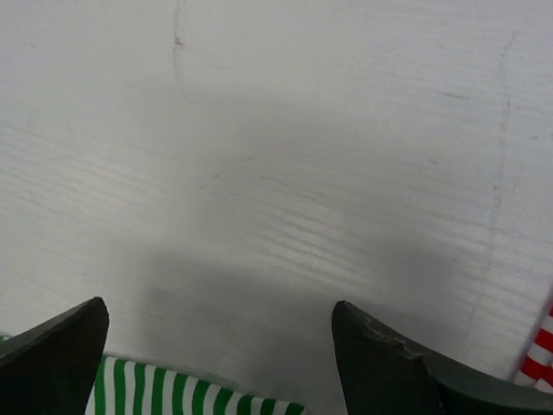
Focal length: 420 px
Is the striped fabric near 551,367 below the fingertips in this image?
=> yes
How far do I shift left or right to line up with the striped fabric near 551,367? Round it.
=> 10 cm right
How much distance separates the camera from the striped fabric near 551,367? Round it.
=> 12 cm
